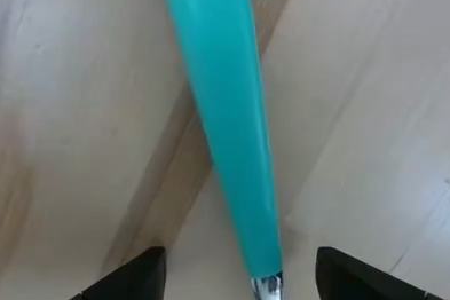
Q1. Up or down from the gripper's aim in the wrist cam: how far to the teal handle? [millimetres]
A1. 65 up

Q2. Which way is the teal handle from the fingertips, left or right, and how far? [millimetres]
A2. 8 to the left

